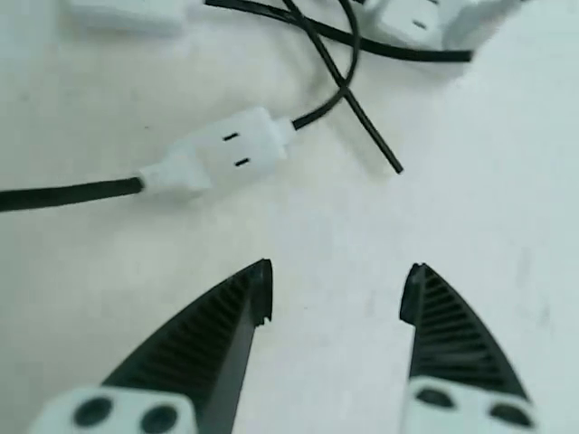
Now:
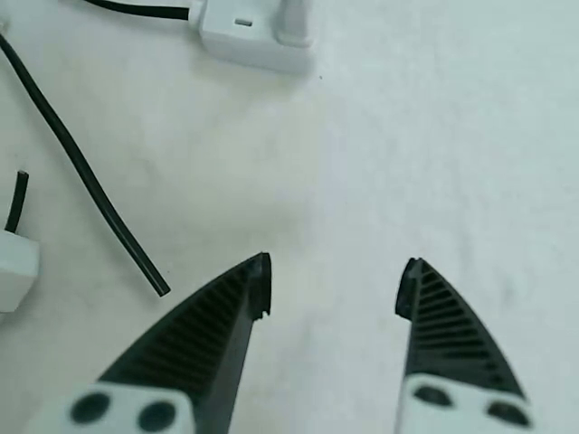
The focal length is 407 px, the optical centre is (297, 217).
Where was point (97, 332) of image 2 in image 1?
[196, 242]
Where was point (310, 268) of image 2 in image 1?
[393, 244]
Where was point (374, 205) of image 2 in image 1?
[465, 207]
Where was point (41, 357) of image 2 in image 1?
[140, 249]
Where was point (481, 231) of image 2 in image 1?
[546, 257]
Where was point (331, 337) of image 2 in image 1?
[392, 306]
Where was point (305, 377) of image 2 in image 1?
[359, 331]
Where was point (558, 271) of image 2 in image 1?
out of view
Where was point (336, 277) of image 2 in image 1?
[413, 258]
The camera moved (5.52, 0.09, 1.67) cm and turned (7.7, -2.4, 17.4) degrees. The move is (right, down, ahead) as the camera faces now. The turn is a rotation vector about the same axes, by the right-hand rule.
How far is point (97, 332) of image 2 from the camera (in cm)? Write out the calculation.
Same point in image 1: (196, 242)
Lens distortion: small
Corrected for the turn = (196, 242) rotated by (-7.7, 2.4, -17.4) degrees = (232, 324)
Disparity in x = 232 - 97 = 135 px
Pixels from centre = 232 - 297 = -65 px
Depth = (focal length * move right - pixels from centre * move ahead) / disparity = (407 * 5.52 - (-65) * 1.67) / 135 = (2246.64 - (-108.55)) / 135 = 2355.19 / 135 = 17.4 cm
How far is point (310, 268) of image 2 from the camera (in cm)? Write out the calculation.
Same point in image 1: (393, 244)
Lens distortion: small
Corrected for the turn = (393, 244) rotated by (-7.7, 2.4, -17.4) degrees = (425, 266)
Disparity in x = 425 - 310 = 115 px
Pixels from centre = 425 - 297 = 128 px
Depth = (focal length * move right - pixels from centre * move ahead) / disparity = (407 * 5.52 - 128 * 1.67) / 115 = (2246.64 - 213.76) / 115 = 2032.88 / 115 = 17.7 cm
